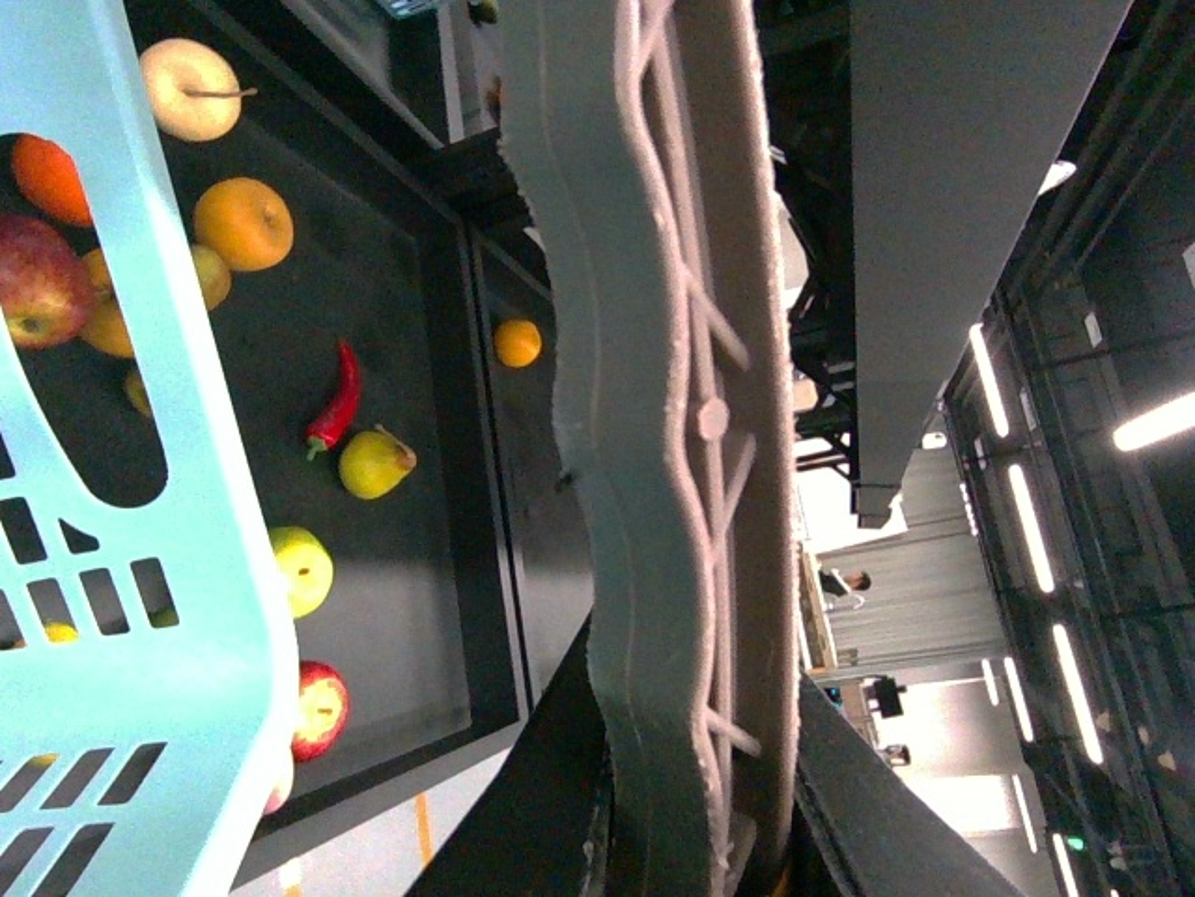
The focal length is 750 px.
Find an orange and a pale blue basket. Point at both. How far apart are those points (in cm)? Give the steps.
Orange: at (243, 219), depth ≈ 64.1 cm
Pale blue basket: at (196, 692), depth ≈ 23.0 cm
Difference in the image plane ≈ 33.2 cm
Depth difference = 64.1 − 23.0 = 41.1 cm
Straight-line distance = √(difference in the image plane² + depth difference²) = √(33.2² + 41.1²) = 52.8 cm
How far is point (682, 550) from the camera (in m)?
0.064
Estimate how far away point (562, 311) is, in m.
0.068
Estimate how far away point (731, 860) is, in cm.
6.9
